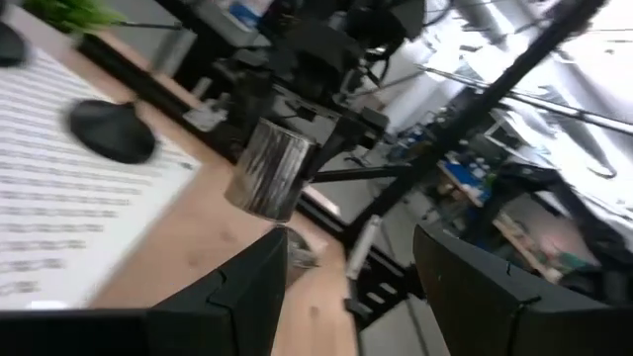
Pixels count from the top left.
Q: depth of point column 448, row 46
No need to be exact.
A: Approximately 4.61m
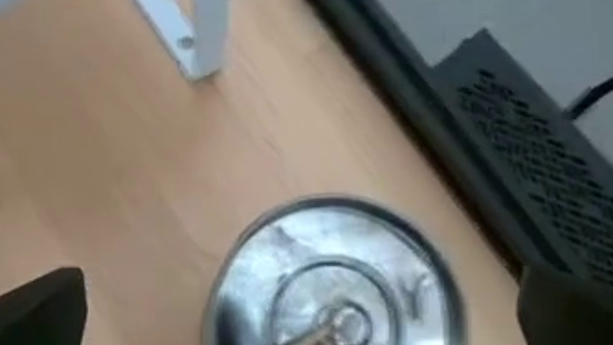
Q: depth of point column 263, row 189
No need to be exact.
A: Approximately 0.26m
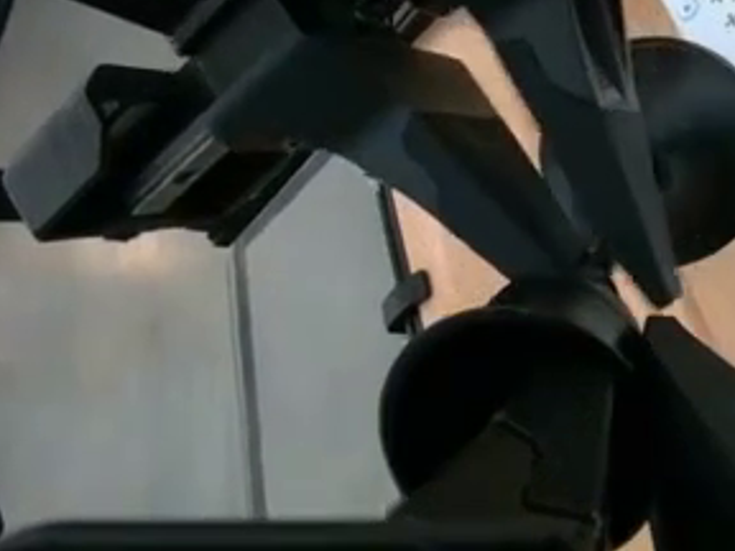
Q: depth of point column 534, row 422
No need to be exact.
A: Approximately 0.07m
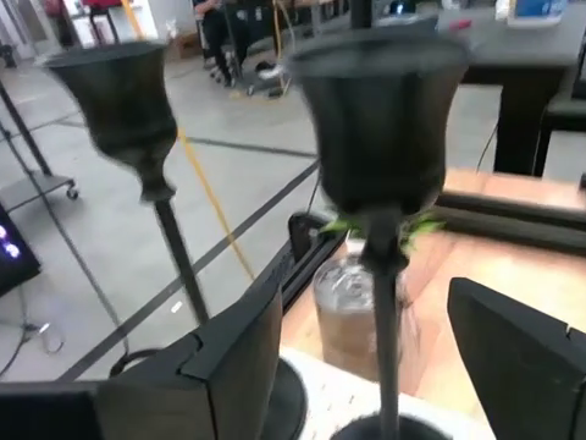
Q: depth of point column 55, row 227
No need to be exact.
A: Approximately 2.52m
